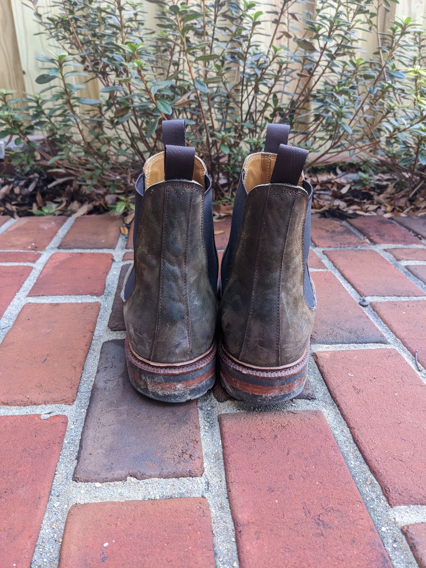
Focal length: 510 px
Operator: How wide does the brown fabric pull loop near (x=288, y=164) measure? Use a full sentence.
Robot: The true width of the brown fabric pull loop near (x=288, y=164) is 0.9 inches.
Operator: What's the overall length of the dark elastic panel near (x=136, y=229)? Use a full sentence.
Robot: Measured end to end, the dark elastic panel near (x=136, y=229) is approximately 4.6 inches.
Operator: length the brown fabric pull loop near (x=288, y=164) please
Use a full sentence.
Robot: The actual length of the brown fabric pull loop near (x=288, y=164) is close to 1.2 inches.
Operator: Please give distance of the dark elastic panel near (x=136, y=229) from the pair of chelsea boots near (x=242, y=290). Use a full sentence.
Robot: As the crow flies, the dark elastic panel near (x=136, y=229) to the pair of chelsea boots near (x=242, y=290) is 4.5 inches.
